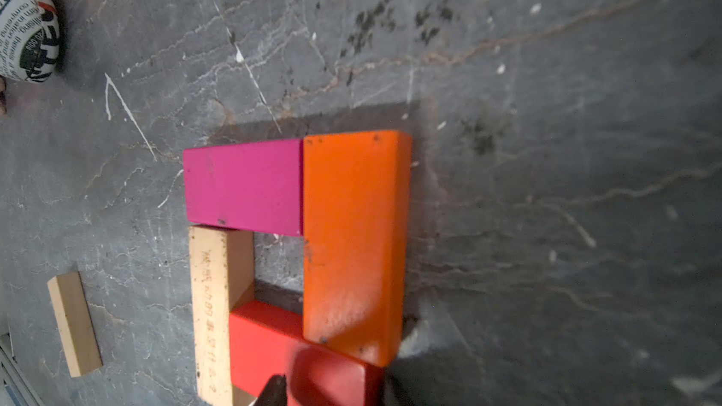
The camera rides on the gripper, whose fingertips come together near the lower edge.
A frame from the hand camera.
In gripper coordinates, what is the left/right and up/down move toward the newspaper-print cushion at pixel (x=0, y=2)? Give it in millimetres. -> left by 208, then up by 125
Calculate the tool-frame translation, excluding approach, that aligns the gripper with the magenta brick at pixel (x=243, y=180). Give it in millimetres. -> left by 34, then up by 57
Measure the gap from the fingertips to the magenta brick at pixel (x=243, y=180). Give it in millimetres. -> 74
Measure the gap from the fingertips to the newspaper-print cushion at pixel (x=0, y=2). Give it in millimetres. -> 285
